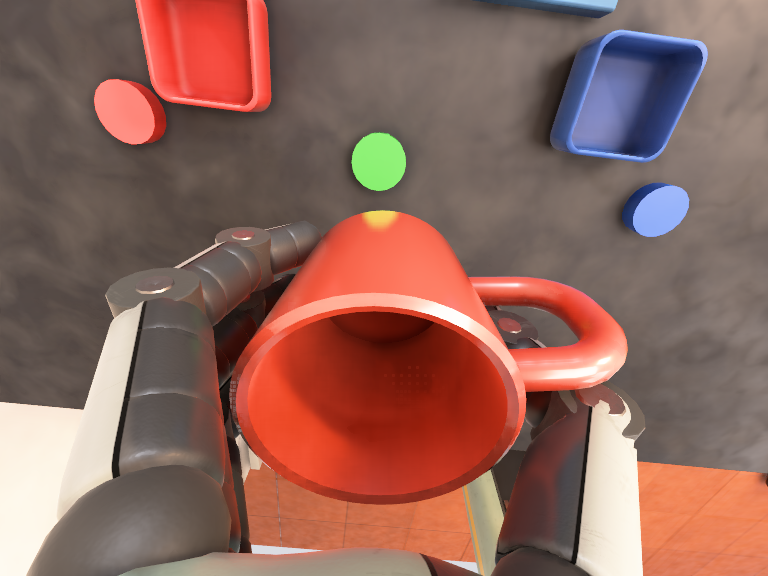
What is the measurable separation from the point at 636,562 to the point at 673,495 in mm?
2437

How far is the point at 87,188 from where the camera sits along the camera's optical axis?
0.237 meters

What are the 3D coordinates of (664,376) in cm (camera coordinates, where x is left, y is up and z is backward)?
(-27.0, -8.5, -31.1)

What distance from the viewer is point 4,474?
45.6 centimetres

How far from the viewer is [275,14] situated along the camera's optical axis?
0.188 meters

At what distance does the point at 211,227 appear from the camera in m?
0.249

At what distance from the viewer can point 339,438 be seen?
0.102 metres

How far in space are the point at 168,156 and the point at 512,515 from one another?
275 mm

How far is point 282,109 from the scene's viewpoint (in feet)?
0.691

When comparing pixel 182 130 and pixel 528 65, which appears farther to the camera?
pixel 182 130

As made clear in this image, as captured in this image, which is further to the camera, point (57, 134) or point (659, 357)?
point (659, 357)

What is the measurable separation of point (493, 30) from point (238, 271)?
0.675 ft

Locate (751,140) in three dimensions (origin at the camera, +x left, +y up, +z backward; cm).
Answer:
(-24.3, 9.8, -21.4)

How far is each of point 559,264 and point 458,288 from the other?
0.730 feet

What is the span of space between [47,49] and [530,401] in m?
0.323

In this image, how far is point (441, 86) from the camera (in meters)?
0.203

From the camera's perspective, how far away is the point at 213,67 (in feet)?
0.650

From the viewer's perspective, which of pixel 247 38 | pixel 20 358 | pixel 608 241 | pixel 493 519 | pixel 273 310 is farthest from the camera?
pixel 493 519

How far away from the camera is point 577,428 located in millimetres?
76

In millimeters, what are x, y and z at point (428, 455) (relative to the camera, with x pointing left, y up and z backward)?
(-13, -50, -96)

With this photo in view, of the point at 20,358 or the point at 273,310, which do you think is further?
the point at 20,358

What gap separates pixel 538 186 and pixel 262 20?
0.653 ft

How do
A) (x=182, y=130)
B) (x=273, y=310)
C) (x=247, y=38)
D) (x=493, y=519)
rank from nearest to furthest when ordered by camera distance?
(x=273, y=310) → (x=247, y=38) → (x=182, y=130) → (x=493, y=519)
